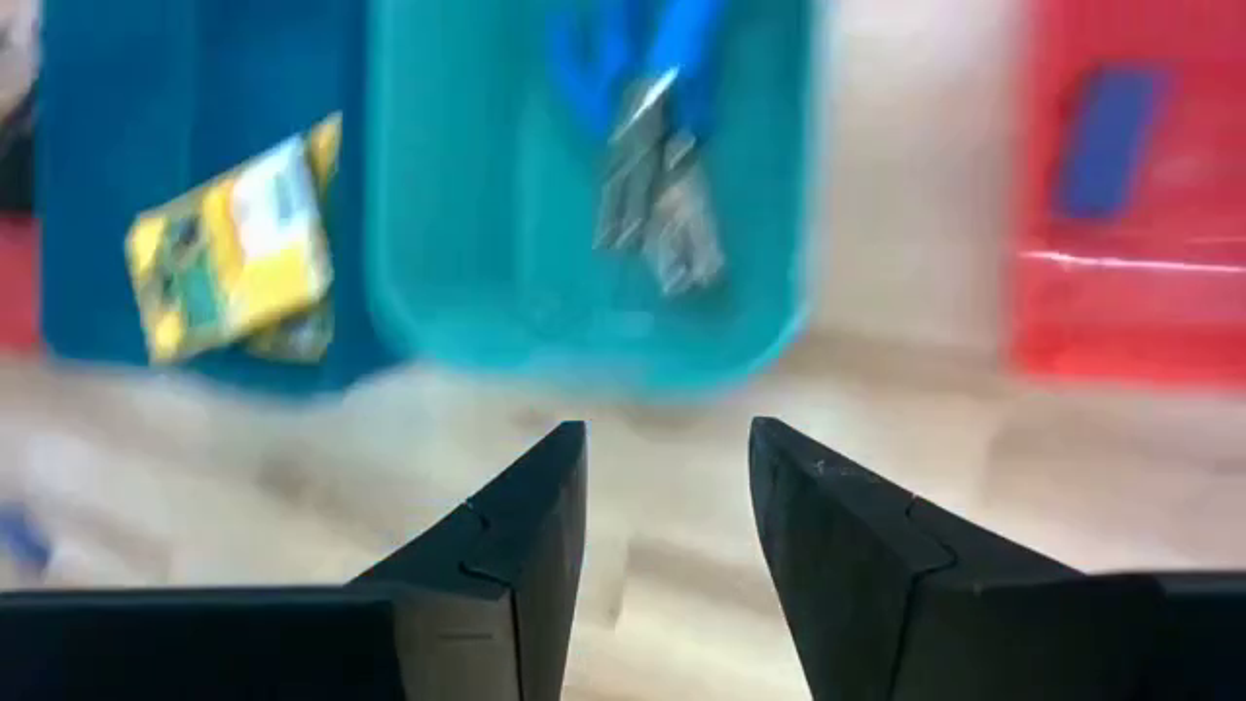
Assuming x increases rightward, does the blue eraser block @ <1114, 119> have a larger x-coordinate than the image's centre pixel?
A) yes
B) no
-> A
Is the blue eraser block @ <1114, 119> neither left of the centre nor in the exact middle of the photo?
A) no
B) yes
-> B
